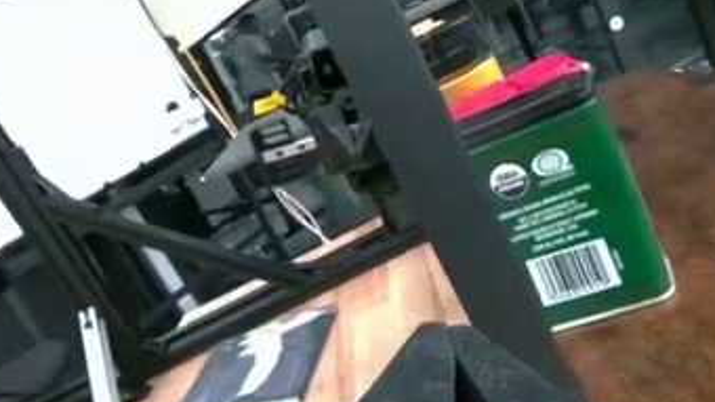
The spot at pixel [1, 333] has a depth from the camera of 99in.
Looking through the camera, the spot at pixel [371, 373] is about 22in away.
Measured from the camera, the closer of the spot at pixel [316, 283] and the spot at pixel [104, 137] is the spot at pixel [316, 283].
The actual distance between the spot at pixel [371, 373] and the spot at pixel [491, 163] is close to 14in.
